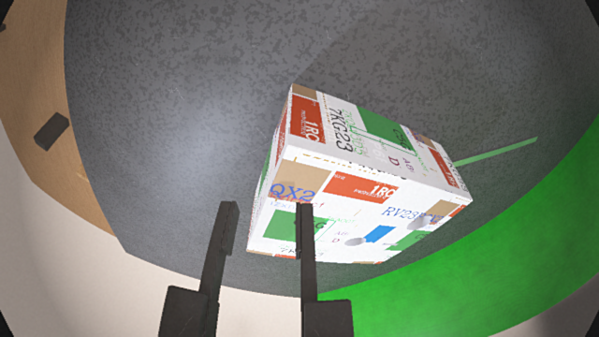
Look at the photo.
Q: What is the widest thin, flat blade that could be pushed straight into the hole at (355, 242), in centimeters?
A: 2
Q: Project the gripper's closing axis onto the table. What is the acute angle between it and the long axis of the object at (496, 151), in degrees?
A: 19
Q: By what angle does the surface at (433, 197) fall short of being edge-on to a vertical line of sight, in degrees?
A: 90
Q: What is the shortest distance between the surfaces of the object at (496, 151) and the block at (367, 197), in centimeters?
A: 3
